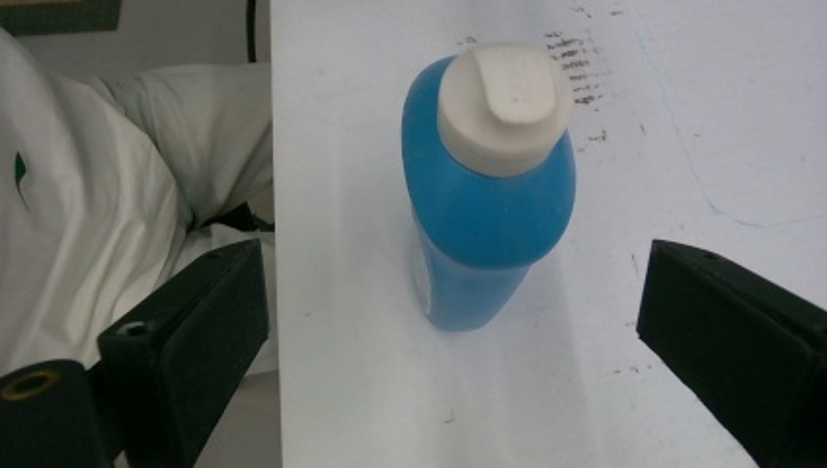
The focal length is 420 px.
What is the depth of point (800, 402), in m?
0.06
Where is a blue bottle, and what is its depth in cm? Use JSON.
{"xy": [486, 145], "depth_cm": 9.8}
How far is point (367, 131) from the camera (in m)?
0.32
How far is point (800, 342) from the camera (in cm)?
6.1
